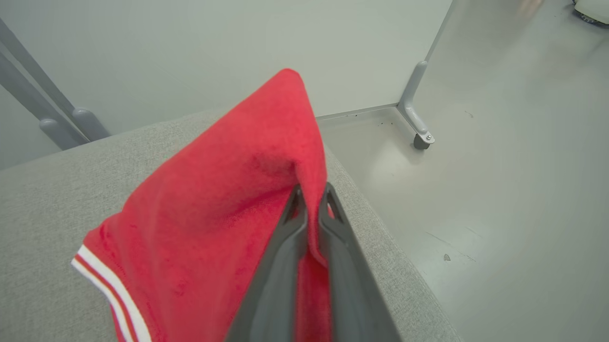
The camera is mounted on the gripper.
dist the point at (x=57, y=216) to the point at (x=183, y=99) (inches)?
17.5 inches
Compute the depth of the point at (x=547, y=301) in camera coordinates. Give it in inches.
19.6 inches
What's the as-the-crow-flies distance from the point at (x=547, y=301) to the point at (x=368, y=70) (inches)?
29.6 inches
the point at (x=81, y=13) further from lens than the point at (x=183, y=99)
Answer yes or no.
no
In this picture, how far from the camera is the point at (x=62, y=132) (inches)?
16.3 inches
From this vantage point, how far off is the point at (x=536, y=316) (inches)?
18.8 inches
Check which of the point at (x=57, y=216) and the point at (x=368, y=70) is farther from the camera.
the point at (x=368, y=70)
